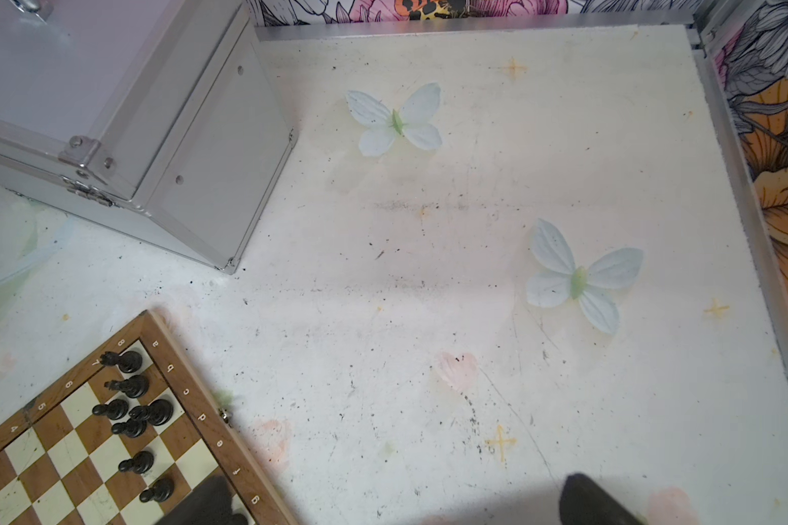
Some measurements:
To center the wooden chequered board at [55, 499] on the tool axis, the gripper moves 26.8 cm left and 16.7 cm down.
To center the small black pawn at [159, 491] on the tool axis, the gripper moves 17.9 cm left and 15.4 cm down.
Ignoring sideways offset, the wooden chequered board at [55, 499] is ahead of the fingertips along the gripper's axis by 11.5 cm.
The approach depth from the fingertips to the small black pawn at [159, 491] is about 11.2 cm.
